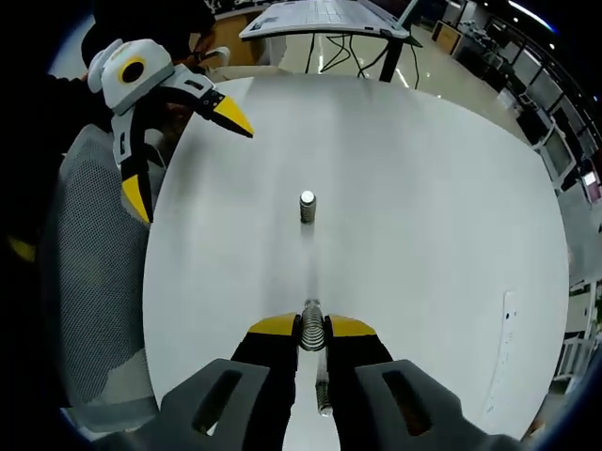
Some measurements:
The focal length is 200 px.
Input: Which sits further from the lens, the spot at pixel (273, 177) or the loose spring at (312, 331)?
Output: The spot at pixel (273, 177), it's more distant.
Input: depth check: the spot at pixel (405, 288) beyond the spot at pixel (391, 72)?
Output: no
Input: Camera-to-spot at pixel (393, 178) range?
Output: I'd say 0.251 m.
